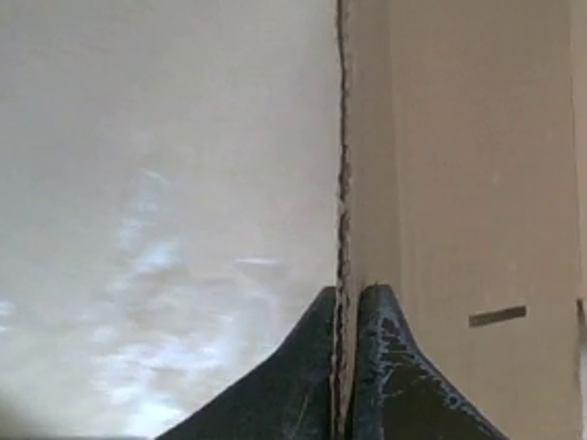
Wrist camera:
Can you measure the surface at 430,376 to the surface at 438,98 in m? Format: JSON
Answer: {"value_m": 0.210}
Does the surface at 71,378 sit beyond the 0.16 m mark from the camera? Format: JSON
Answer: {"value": true}
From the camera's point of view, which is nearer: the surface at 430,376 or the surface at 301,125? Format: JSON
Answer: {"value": "surface at 430,376"}
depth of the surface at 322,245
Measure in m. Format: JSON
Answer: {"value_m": 0.335}
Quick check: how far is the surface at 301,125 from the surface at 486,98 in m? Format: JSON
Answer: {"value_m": 0.076}
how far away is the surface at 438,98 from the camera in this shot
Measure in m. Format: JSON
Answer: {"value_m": 0.294}
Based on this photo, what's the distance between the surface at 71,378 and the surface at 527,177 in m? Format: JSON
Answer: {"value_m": 0.196}
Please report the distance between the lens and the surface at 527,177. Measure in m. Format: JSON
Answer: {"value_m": 0.312}
